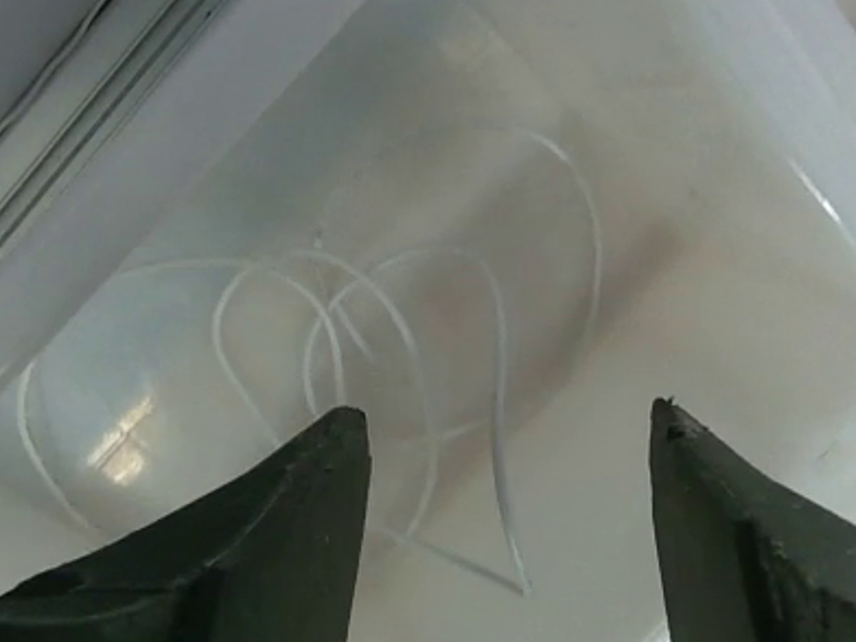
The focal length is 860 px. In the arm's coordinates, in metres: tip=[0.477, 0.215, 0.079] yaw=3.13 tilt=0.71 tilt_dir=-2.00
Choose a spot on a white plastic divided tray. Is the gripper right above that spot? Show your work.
White plastic divided tray: at (579, 158)
Spot straight below the gripper: (429, 350)
Gap right in the picture ≈ 0.035 m
Gap up in the picture ≈ 0.043 m
Picture right, in the arm's axes = (cos(yaw), sin(yaw)) = (cos(3.13), sin(3.13)) = (-1.000, 0.012)
Picture up, in the arm's axes = (-sin(yaw), cos(yaw)) = (-0.012, -1.000)
Move = gap right × picture right + gap up × picture up = 0.035 × (-1.000, 0.012) + 0.043 × (-0.012, -1.000) = (-0.036, -0.043) m
Goal = tip + move = (0.477, 0.215) + (-0.036, -0.043) = (0.441, 0.172) m
Length of the move = √((-0.036)² + (-0.043)²) = 0.056 m
Lined up (within 0.02 m)? 0.056 ≥ 0.02, so no
